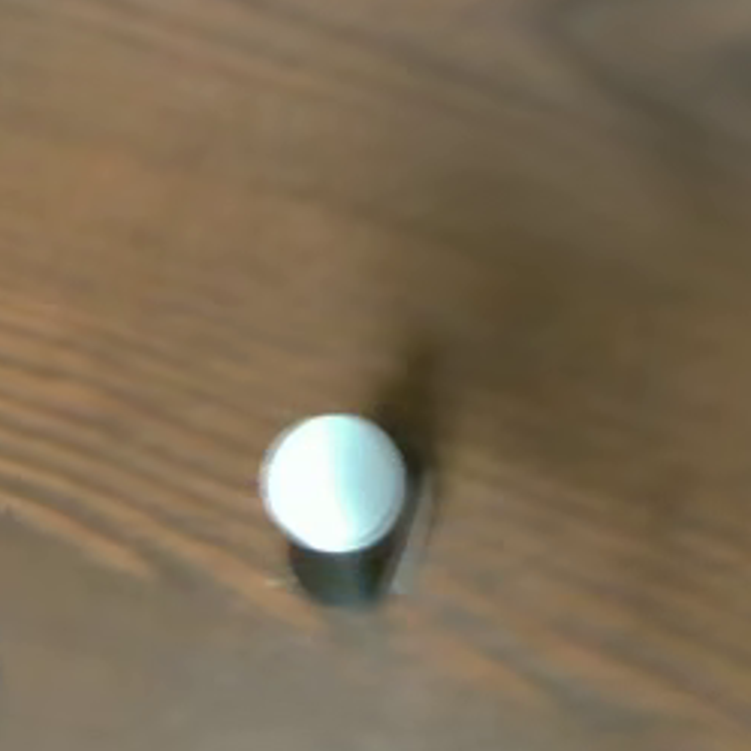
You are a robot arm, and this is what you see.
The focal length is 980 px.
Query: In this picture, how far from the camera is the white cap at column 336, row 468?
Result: 22 centimetres
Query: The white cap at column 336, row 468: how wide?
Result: 3 centimetres
